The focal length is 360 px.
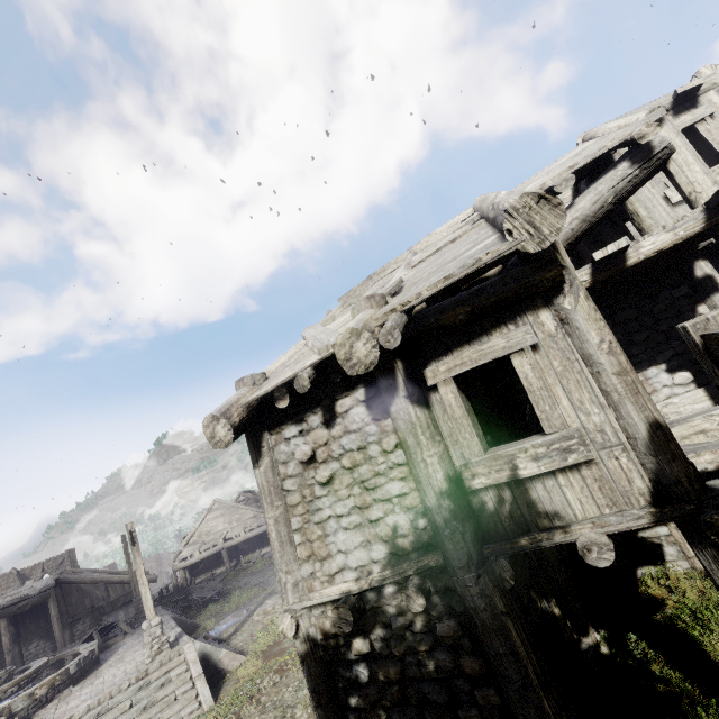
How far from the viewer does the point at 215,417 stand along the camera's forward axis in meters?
5.11

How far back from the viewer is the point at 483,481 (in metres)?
4.13

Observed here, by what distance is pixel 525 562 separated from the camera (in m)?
5.27

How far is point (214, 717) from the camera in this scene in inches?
413

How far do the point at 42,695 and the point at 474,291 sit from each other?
19.9 m

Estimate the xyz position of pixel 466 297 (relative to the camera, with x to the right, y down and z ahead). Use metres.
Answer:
(1.30, -0.75, 4.35)

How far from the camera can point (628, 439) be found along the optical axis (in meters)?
3.57

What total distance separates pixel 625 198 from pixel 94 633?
2584 cm

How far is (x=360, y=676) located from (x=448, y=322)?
4.65 m

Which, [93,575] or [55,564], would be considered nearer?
[93,575]

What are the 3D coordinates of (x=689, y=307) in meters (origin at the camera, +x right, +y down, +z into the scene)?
(6.41, -1.01, 6.98)

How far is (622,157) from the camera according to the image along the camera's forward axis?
5703mm

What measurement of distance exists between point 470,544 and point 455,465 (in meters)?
0.86

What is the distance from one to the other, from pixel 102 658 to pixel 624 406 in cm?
2248

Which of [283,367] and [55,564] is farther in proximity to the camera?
[55,564]

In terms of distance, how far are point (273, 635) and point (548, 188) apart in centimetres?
1753

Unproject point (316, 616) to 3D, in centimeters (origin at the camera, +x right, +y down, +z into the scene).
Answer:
(-60, 355, 497)

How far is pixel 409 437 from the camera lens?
4.41 m

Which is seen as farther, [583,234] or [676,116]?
[676,116]

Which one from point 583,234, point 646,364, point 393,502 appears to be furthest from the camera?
point 646,364

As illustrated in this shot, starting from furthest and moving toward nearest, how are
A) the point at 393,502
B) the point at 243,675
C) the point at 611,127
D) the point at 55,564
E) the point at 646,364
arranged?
the point at 55,564, the point at 243,675, the point at 646,364, the point at 611,127, the point at 393,502

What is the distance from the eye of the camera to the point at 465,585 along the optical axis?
13.0 feet

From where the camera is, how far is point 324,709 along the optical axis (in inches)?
184
